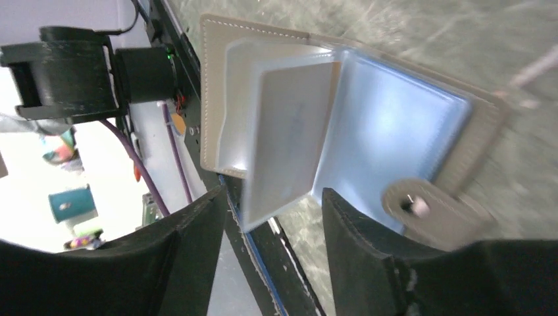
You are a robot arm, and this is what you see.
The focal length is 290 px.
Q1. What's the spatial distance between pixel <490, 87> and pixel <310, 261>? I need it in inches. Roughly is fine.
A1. 7in

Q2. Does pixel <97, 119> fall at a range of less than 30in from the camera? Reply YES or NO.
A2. YES

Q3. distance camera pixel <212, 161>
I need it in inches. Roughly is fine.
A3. 8in

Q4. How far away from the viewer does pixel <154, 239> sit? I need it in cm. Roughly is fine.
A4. 8cm

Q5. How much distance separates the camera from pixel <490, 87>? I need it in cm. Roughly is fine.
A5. 11cm

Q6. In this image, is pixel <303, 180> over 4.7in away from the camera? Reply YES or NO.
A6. YES

